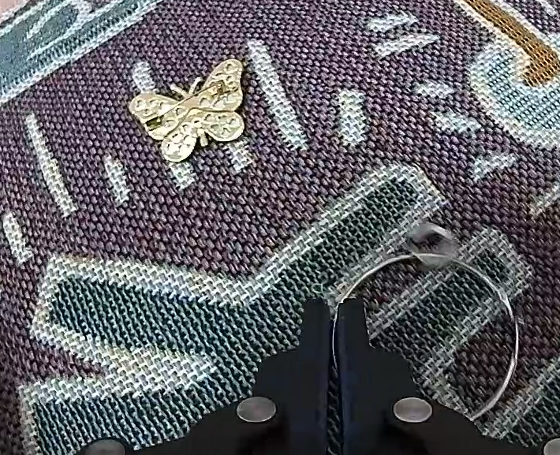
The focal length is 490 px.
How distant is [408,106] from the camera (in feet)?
0.513

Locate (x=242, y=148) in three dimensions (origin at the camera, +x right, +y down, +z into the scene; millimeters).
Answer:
(-12, -25, 155)

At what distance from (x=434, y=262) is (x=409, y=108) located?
0.182 ft

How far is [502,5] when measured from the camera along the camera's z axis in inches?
6.87

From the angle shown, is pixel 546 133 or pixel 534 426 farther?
pixel 546 133

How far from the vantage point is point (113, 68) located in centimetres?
17.9

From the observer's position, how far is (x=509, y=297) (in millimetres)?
125

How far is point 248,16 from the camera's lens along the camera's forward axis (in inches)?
7.22

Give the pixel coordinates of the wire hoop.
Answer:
[470,326]

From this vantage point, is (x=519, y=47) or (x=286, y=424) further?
(x=519, y=47)

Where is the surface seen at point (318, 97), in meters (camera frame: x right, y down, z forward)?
(0.013, -0.044, 0.161)

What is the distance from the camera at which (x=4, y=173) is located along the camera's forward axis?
16.3 centimetres

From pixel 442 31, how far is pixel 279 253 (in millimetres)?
108

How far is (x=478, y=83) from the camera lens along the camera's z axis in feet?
0.517

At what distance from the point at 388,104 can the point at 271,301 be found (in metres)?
0.077

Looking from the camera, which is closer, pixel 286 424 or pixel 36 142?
pixel 286 424

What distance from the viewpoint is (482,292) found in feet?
0.417

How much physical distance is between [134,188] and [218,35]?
72 millimetres
